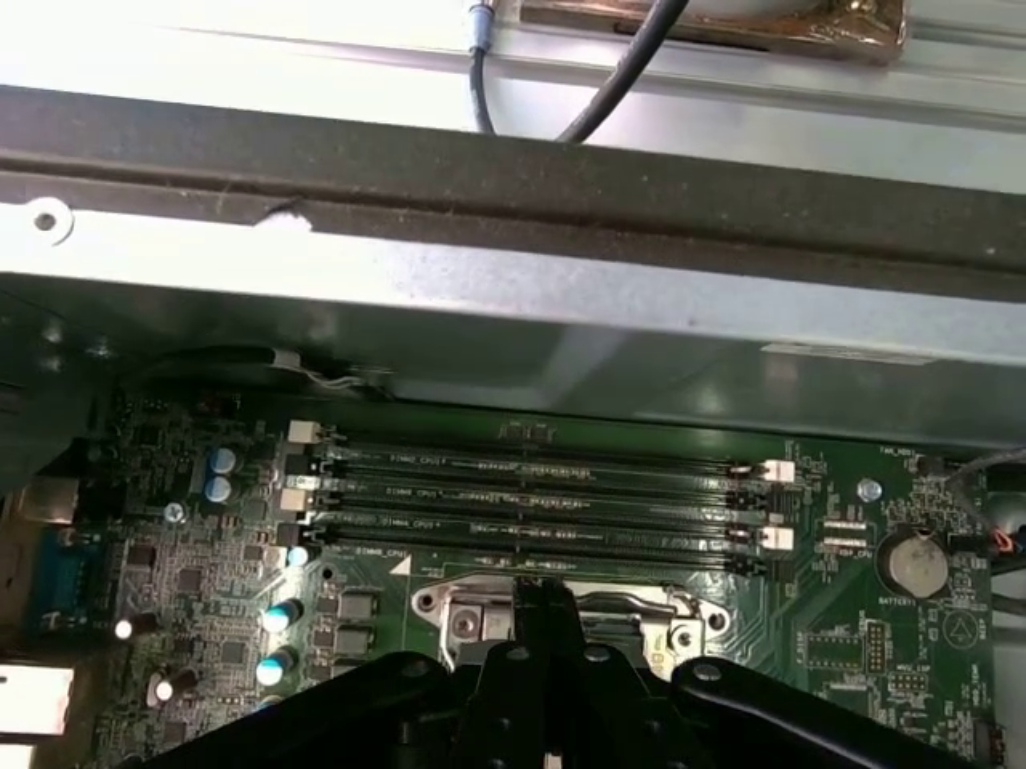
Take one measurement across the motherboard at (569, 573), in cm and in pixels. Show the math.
Actual size: about 30.8 cm
Endpoints: (38, 580), (987, 568)
Apparent size = sqrt((987 - 38)^2 + (580 - 568)^2) = 949 px
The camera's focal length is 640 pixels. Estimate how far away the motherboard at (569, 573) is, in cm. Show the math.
Distance from the camera = focal length * actual size / apparent size = 640 * 30.8 / 949 = 20.8 cm
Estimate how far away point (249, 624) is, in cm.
20.1
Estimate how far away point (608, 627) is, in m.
0.202
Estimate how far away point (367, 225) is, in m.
0.064
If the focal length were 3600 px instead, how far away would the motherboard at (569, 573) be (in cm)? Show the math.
Distance from the camera = focal length * actual size / apparent size = 3600 * 30.8 / 949 = 116.8 cm
